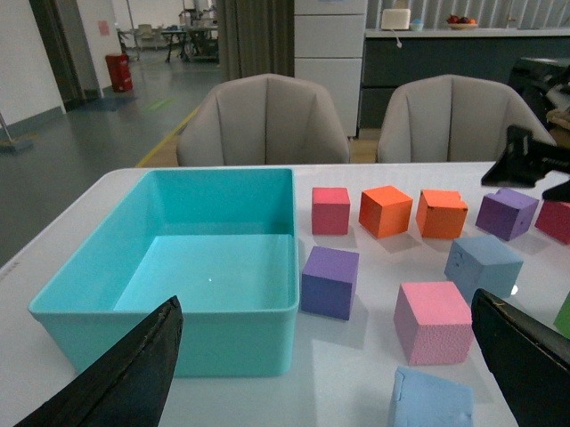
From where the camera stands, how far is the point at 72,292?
14.33 inches

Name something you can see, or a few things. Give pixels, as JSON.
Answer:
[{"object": "bin", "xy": [233, 343]}]

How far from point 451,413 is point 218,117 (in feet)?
3.114

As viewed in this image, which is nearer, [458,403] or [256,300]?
[458,403]

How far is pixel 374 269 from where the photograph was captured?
1.680ft

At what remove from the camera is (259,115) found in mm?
1054

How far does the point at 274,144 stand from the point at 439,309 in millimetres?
808

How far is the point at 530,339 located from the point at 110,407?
88 mm

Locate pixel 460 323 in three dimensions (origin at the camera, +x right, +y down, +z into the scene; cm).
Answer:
(16.7, 9.9, 33.6)

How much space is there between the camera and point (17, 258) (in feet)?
1.810

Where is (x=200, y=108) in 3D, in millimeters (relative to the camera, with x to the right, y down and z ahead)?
(-243, -318, 1027)

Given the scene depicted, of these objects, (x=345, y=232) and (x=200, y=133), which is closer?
(x=345, y=232)

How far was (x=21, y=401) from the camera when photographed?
1.129ft

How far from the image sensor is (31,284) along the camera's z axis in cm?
49.5

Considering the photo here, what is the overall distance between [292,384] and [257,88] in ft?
2.890

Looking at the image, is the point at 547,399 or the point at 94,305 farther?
the point at 94,305

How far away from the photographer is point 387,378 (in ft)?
1.174

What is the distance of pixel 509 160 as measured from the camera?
1.350 feet
